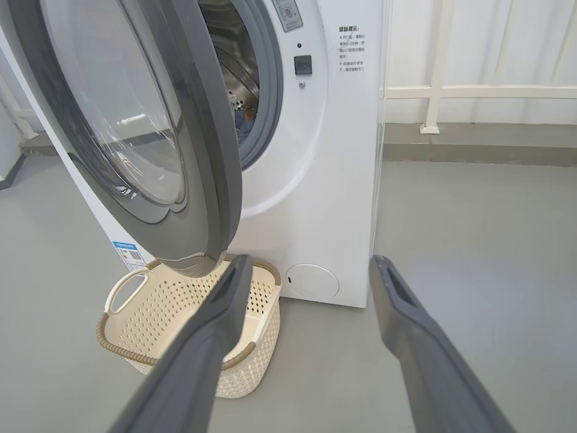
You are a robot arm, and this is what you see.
Where along the depth axis is the spot at (x=293, y=145), counting from the camera? Reply in plain English.
The spot at (x=293, y=145) has a depth from the camera of 425 millimetres.

Check which of the spot at (x=438, y=33) and the spot at (x=17, y=183) is farther from the camera. Reply in plain English.
In terms of distance to the camera, between the spot at (x=438, y=33) and the spot at (x=17, y=183) the larger belongs to the spot at (x=17, y=183).

depth from camera for the spot at (x=419, y=132)
Reply in plain English.
Looking through the camera, the spot at (x=419, y=132) is about 1085 millimetres away.

Using depth, how far is the spot at (x=17, y=183) from the spot at (x=546, y=110)? Reply in plain English.
As the crow flies, the spot at (x=17, y=183) to the spot at (x=546, y=110) is 2365 millimetres.

So how far is the spot at (x=419, y=132) from the spot at (x=293, y=145)? Reply in plain English.
Measured point to point, the spot at (x=419, y=132) and the spot at (x=293, y=145) are 850 millimetres apart.

Of the two, the spot at (x=308, y=144) and the spot at (x=91, y=270), which is closest to the camera? Reply in plain English.
Between the spot at (x=308, y=144) and the spot at (x=91, y=270), the one more in the foreground is the spot at (x=308, y=144).

how far is it the spot at (x=91, y=270) to the spot at (x=308, y=144)
Reply in plain English.
A straight line from the spot at (x=91, y=270) to the spot at (x=308, y=144) would be 711 millimetres long.

